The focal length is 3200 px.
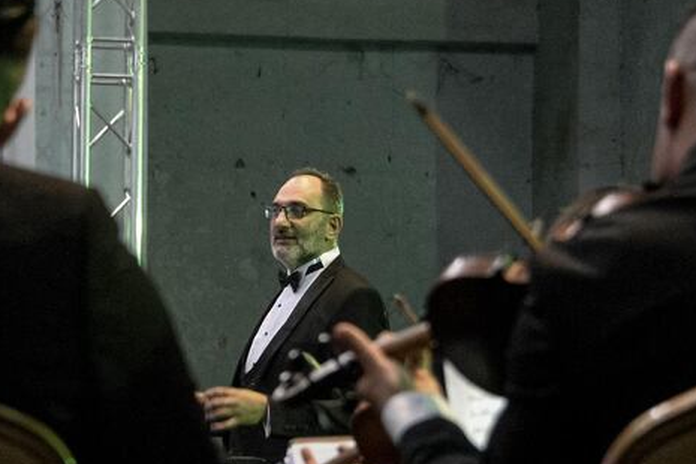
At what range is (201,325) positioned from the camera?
51.5ft

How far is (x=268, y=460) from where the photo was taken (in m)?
9.08

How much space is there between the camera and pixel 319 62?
16137mm

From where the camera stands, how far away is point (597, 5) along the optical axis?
50.8ft

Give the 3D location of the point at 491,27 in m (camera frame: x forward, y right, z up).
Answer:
(16.24, 0.73, 1.03)

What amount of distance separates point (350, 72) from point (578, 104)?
1337 millimetres

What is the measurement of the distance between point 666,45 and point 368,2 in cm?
205

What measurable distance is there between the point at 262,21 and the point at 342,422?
1140 cm

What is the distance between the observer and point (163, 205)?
15798mm

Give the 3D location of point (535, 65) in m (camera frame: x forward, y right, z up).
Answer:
(16.48, 0.96, 0.86)

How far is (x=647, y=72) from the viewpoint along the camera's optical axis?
14924mm

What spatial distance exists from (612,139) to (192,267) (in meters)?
2.16

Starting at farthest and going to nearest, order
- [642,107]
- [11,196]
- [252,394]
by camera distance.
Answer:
[642,107] > [252,394] > [11,196]

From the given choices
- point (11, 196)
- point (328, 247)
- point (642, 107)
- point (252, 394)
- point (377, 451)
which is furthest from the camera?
point (642, 107)

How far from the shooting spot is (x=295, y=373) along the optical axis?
3.73 metres

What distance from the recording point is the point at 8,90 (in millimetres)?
2955

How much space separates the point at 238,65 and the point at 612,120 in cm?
192

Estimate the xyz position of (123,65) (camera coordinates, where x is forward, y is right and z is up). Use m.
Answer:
(10.84, -0.76, 0.57)

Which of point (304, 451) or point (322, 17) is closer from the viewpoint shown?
point (304, 451)

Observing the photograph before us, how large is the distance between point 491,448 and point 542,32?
44.4 feet

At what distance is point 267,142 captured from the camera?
52.5 ft

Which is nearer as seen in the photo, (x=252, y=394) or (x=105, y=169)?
(x=252, y=394)

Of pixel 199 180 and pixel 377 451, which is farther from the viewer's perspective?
pixel 199 180
